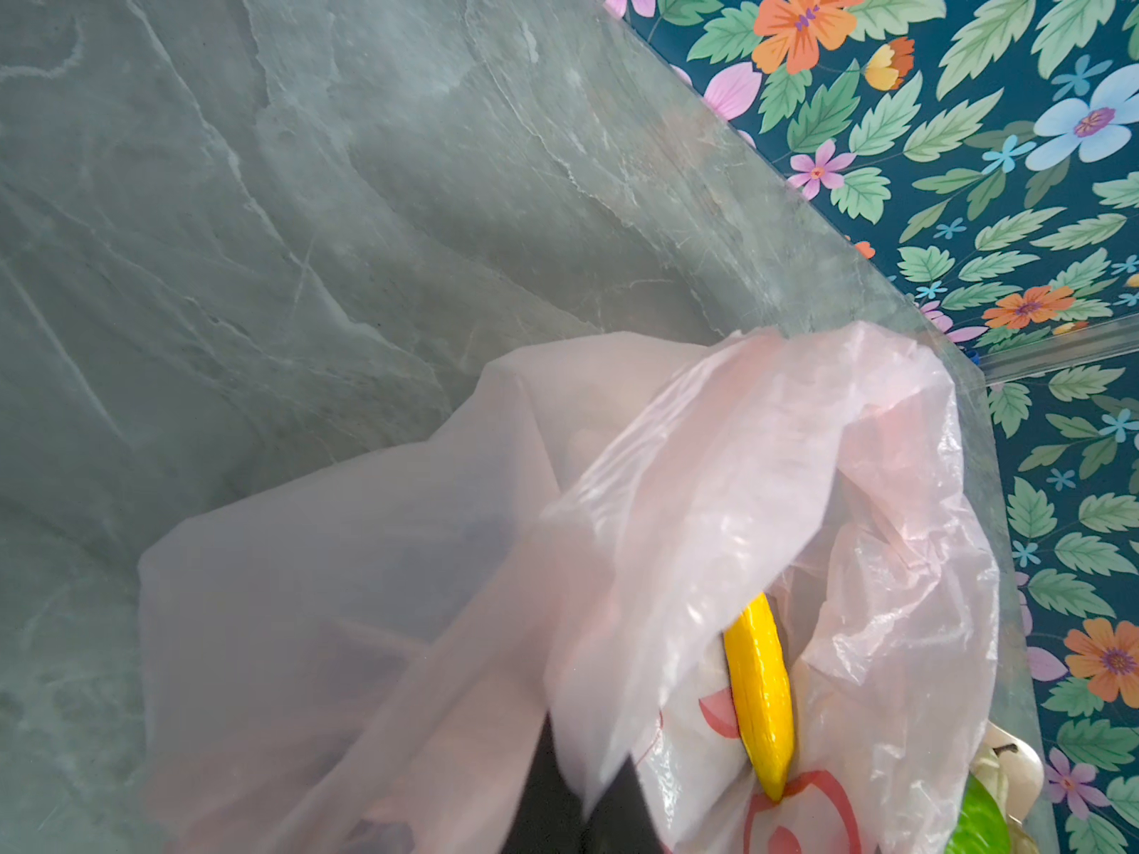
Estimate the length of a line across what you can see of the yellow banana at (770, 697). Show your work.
True span ≈ 3.0 cm
Edge pixels: (734, 704), (791, 694)
Apparent span = √((791 − 734)² + (704 − 694)²) = 58 px
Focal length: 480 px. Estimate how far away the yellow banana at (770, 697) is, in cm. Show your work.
Depth = focal length × true span / apparent span = 480 × 3.0 / 58 = 24.8 cm
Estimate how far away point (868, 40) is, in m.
0.364
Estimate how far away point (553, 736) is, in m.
0.074
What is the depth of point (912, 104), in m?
0.403
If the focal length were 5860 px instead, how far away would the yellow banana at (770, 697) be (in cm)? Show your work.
Depth = focal length × true span / apparent span = 5860 × 3.0 / 58 = 303.1 cm
